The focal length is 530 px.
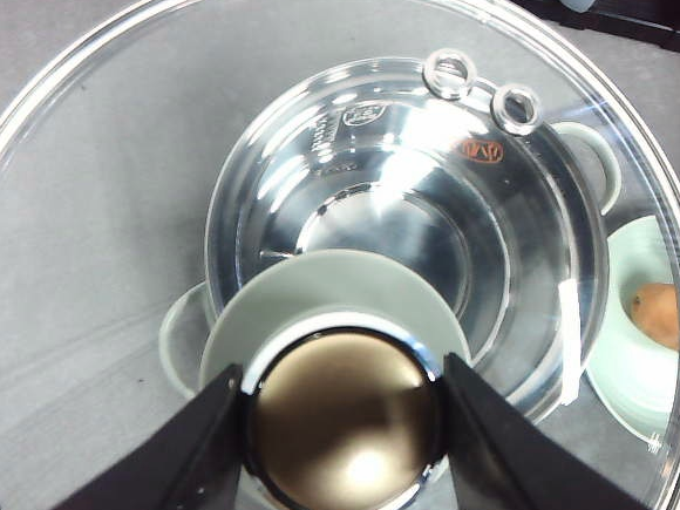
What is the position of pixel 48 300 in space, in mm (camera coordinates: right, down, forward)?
(-224, 35, 419)

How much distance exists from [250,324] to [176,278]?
328 mm

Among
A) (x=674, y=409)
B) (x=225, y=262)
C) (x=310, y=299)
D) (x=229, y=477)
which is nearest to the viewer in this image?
(x=229, y=477)

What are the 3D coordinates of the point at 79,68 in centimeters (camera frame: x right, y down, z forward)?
(-7.4, -5.3, 15.3)

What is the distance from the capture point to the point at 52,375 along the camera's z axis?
1.343ft

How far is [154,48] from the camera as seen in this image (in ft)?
1.528

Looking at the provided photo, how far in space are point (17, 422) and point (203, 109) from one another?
0.282 m

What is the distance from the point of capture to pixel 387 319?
110 mm

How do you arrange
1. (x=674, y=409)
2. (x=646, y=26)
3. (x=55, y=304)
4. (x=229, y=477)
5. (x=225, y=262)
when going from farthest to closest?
(x=646, y=26) > (x=55, y=304) > (x=225, y=262) > (x=674, y=409) > (x=229, y=477)

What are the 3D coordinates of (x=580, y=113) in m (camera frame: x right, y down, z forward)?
(0.076, -0.045, 0.167)

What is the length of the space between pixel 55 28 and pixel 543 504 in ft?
1.729

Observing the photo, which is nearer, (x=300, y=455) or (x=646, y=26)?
(x=300, y=455)

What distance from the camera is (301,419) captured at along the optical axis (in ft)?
0.347

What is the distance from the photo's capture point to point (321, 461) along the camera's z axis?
0.349 feet

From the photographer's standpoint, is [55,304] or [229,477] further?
[55,304]

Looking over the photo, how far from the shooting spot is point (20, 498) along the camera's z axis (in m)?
0.392

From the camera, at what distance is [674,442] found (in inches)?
6.83

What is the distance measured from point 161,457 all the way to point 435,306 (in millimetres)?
74

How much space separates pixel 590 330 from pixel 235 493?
0.287 m

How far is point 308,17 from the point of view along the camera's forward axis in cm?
48.7

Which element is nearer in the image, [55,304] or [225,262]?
[225,262]

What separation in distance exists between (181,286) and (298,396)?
34.7cm

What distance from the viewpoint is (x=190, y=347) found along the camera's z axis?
1.373 ft
